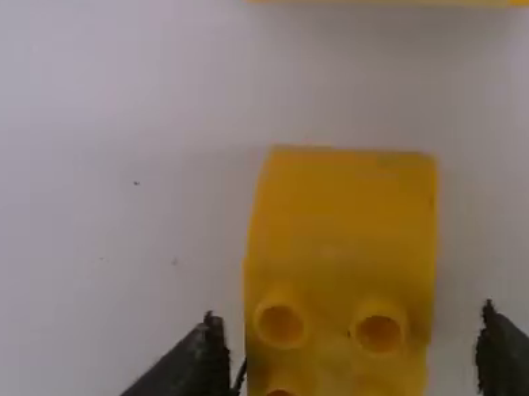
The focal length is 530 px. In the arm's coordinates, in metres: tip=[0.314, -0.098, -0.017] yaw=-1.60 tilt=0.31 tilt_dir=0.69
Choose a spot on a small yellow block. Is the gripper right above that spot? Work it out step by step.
Small yellow block: pixel (341, 292)
Where the gripper would land: (348, 346)
Offset right in the picture ≈ 0.001 m
Offset up in the picture ≈ 0.015 m
Picture right, in the arm's axes = (cos(yaw), sin(yaw)) = (cos(-1.60), sin(-1.60)) = (-0.029, -1.000)
Picture up, in the arm's axes = (-sin(yaw), cos(yaw)) = (1.000, -0.029)
Move = offset right × picture right + offset up × picture up = 0.001 × (-0.029, -1.000) + 0.015 × (1.000, -0.029) = (0.015, -0.001) m
Target = tip + move = (0.314, -0.098) + (0.015, -0.001) = (0.329, -0.099) m
Length of the move = √(0.015² + (-0.001)²) = 0.015 m
Lined up (within 0.02 m)? 0.015 < 0.02, so yes
